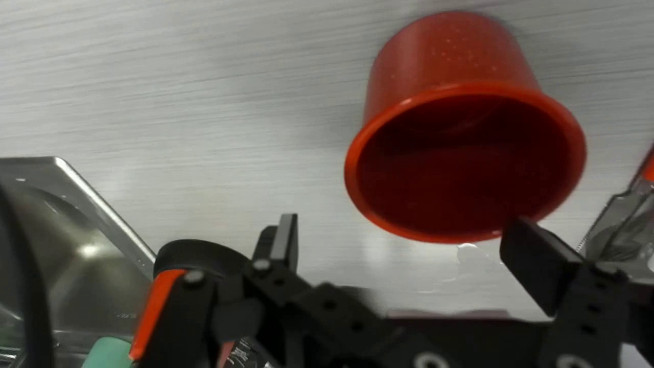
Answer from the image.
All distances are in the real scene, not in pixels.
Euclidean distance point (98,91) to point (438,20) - 0.22 m
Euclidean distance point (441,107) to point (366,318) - 0.17 m
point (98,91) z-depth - 0.26 m
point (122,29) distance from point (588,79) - 0.27 m
